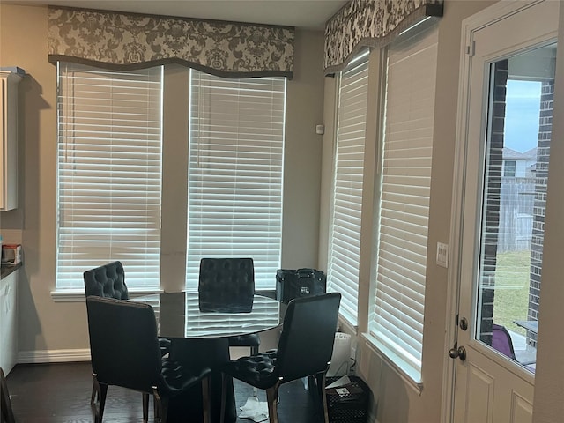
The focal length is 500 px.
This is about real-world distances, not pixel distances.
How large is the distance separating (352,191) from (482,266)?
1.73 metres

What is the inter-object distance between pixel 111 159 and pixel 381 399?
114 inches

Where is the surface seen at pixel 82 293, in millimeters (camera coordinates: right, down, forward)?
(-1698, 701, 4238)

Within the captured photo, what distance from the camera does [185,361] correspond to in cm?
310

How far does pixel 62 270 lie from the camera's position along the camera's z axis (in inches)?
168

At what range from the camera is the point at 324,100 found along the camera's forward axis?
4.53 meters

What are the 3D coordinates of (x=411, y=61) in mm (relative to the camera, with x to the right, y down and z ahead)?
(748, -864, 2865)

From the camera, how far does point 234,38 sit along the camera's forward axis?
4.29 m

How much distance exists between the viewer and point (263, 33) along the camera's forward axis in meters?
4.32

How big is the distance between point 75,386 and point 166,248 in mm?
1291

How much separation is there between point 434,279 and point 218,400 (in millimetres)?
1608

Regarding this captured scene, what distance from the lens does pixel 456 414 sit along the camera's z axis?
7.60 feet

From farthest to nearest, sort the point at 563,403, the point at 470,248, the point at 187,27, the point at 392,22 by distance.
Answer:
the point at 187,27 → the point at 392,22 → the point at 470,248 → the point at 563,403

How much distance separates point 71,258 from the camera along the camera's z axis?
4.29 meters

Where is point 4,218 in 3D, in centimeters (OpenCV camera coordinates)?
(-228, 5, 411)

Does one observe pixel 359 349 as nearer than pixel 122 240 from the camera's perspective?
Yes

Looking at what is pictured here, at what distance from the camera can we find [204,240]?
448 cm

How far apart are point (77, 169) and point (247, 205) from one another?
4.86ft

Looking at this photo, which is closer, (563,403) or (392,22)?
(563,403)

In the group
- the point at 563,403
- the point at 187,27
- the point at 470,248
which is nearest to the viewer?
the point at 563,403

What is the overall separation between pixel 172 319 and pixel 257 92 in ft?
7.42

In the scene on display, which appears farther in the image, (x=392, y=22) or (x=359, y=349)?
(x=359, y=349)

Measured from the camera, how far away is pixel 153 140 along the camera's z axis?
4324 millimetres
